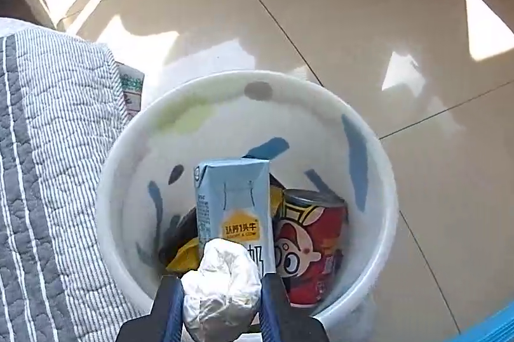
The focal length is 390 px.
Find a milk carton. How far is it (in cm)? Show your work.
Location: (231, 189)
Endpoints: (197, 219), (270, 215)
Apparent size = sqrt((270 - 197)^2 + (219 - 215)^2) = 73 px
True size ≈ 5.1 cm
Distance = focal length * true size / apparent size = 390 * 5.1 / 73 = 27.2 cm
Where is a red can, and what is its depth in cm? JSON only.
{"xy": [312, 217], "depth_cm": 28.4}
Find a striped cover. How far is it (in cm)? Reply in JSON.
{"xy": [20, 301], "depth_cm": 26.8}
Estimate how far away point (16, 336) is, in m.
0.25
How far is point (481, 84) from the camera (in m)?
0.59
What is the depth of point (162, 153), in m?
0.29
